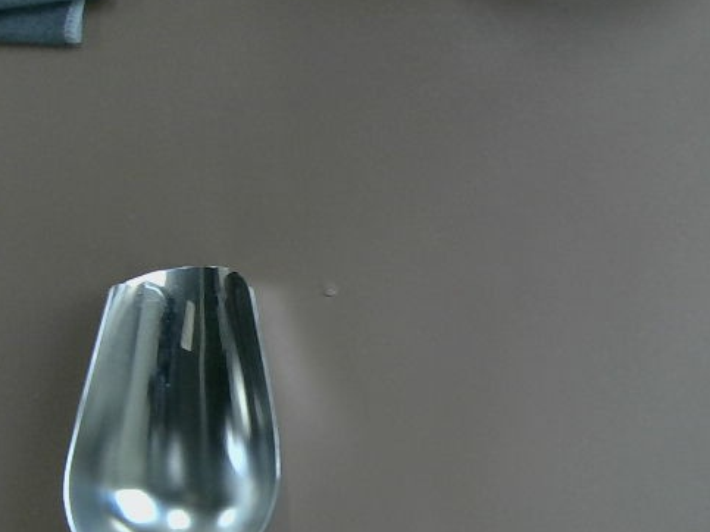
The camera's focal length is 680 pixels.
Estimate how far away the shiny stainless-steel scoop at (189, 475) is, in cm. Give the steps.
Real span ≈ 10.0 cm
Endpoints: (69, 449), (276, 495)
Apparent span = √((276 − 69)² + (495 − 449)²) = 212 px
Depth = focal length × real span / apparent span = 680 × 10.0 / 212 = 32.1 cm
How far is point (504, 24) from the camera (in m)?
0.328
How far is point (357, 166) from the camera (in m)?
0.335
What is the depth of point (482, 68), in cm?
32.9
